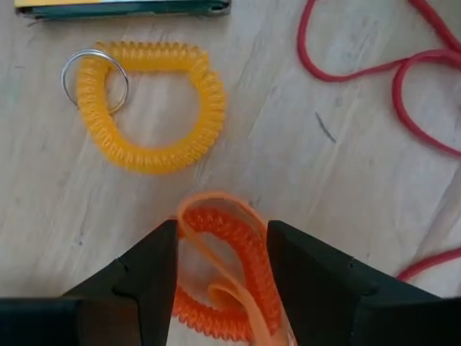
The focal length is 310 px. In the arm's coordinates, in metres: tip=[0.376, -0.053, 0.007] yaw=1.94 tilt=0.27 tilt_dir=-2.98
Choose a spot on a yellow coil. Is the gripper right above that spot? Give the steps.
Yellow coil: pixel (140, 57)
Going straight down, the gripper lands at: (221, 225)
Offset right in the picture ≈ -0.030 m
Offset up in the picture ≈ 0.061 m
Picture right, in the arm's axes = (cos(yaw), sin(yaw)) = (cos(1.94), sin(1.94)) = (-0.361, 0.933)
Picture up, in the arm's axes = (-sin(yaw), cos(yaw)) = (-0.933, -0.361)
Move = offset right × picture right + offset up × picture up = -0.030 × (-0.361, 0.933) + 0.061 × (-0.933, -0.361) = (-0.046, -0.050) m
New position = tip + move = (0.376, -0.053) + (-0.046, -0.050) = (0.330, -0.103) m
Length of the move = √((-0.046)² + (-0.050)²) = 0.068 m
Lined up (within 0.02 m)? 0.068 ≥ 0.02, so no
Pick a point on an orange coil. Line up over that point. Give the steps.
Orange coil: pixel (234, 323)
Going straight down, the gripper lands at: (221, 225)
Offset right in the picture ≈ 0.004 m
Offset up in the picture ≈ -0.036 m
Picture right, in the arm's axes = (cos(yaw), sin(yaw)) = (cos(1.94), sin(1.94)) = (-0.361, 0.933)
Picture up, in the arm's axes = (-sin(yaw), cos(yaw)) = (-0.933, -0.361)
Move = offset right × picture right + offset up × picture up = 0.004 × (-0.361, 0.933) + (-0.036) × (-0.933, -0.361) = (0.032, 0.017) m
New position = tip + move = (0.376, -0.053) + (0.032, 0.017) = (0.408, -0.036) m
Length of the move = √(0.032² + 0.017²) = 0.036 m
Lined up to begin with (within 0.02 m)? 0.036 ≥ 0.02, so no
